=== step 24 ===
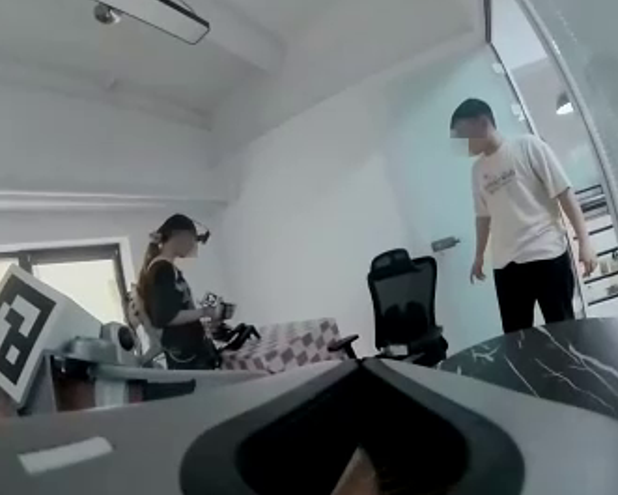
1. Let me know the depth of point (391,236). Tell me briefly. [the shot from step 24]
The scene depth at point (391,236) is 6.8 ft.
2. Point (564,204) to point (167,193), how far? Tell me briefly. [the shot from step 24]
The straight-line distance between point (564,204) and point (167,193) is 9.9 ft.
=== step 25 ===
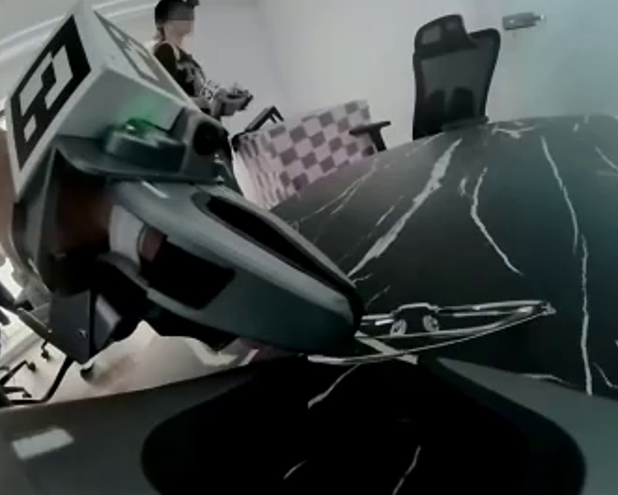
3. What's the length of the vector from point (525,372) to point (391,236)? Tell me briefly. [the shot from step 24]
The distance from point (525,372) to point (391,236) is 5.1 ft.
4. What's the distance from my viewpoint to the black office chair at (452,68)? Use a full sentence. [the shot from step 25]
The black office chair at (452,68) sits 3.5 ft from the camera.
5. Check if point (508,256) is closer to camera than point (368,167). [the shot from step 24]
yep
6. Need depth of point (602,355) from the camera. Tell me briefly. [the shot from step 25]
The depth of point (602,355) is 0.3 ft.
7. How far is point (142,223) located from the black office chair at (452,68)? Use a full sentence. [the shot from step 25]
The straight-line distance between point (142,223) and the black office chair at (452,68) is 4.9 ft.
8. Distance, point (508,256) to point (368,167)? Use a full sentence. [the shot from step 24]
The segment joining point (508,256) and point (368,167) has a length of 4.3 ft.
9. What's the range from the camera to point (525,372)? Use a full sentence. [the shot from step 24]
Seen from the camera, point (525,372) lies at a depth of 1.8 ft.
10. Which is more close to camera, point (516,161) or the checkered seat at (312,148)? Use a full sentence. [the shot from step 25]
Weighing point (516,161) against the checkered seat at (312,148) for camera distance, the nearer is point (516,161).
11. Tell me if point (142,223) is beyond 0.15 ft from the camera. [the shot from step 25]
yep
